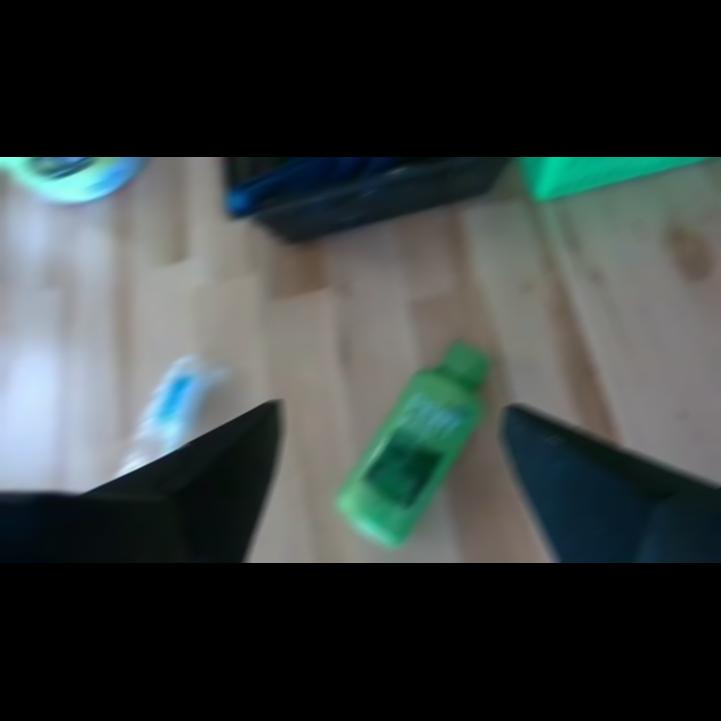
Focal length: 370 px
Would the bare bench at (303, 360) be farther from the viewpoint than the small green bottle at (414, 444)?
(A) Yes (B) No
A
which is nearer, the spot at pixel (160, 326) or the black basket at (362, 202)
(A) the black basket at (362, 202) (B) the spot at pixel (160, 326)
A
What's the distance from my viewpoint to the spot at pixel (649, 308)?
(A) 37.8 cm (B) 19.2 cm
B
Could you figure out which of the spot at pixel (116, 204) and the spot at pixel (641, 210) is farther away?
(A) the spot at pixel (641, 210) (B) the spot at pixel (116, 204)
B
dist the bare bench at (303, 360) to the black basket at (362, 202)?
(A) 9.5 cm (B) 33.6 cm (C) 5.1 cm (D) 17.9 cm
A
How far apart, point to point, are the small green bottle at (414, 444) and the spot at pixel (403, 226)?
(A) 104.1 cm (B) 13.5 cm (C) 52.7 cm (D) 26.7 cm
B
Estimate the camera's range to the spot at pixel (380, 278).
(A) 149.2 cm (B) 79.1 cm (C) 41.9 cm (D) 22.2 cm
D
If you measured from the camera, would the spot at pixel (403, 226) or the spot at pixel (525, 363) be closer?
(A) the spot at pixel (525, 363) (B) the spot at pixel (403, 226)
A
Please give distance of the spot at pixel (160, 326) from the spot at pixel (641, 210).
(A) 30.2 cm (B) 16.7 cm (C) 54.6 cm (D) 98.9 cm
A
